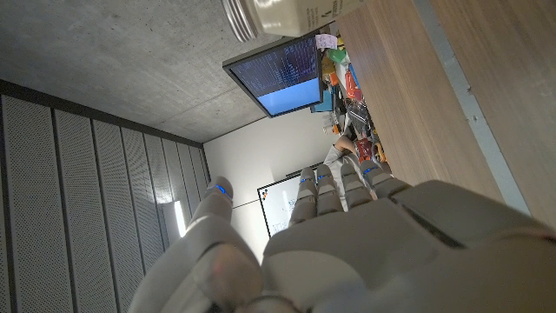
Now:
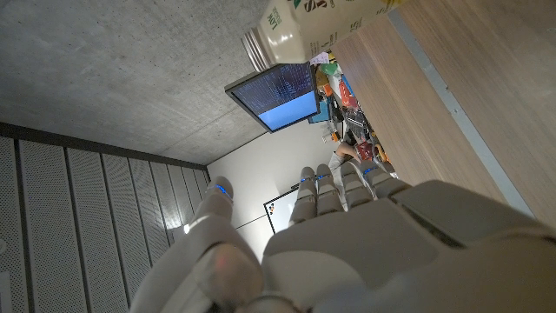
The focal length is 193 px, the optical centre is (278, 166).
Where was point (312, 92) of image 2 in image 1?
[316, 79]
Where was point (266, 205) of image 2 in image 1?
[259, 190]
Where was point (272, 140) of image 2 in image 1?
[271, 125]
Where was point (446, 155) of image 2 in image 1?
[453, 167]
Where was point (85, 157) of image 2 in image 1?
[74, 122]
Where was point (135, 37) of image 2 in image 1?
out of view
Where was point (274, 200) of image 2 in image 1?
[267, 186]
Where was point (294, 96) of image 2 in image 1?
[297, 81]
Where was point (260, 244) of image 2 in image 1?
[251, 231]
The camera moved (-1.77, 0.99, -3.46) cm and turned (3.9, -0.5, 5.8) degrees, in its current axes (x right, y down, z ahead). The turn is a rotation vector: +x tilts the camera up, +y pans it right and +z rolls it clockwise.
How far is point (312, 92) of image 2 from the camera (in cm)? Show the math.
Same point in image 1: (316, 79)
Lens distortion: small, but non-square pixels can throw off triangulation
Depth by eye ≈ 105.2 cm
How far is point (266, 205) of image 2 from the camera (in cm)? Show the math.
Same point in image 1: (259, 190)
Lens distortion: small
Corrected for the turn = (259, 190) rotated by (-3.9, 0.5, -5.8) degrees = (264, 205)
Disparity in x = 264 − 266 = -2 px, too small to triangulate
Depth by eye ≈ 213.2 cm
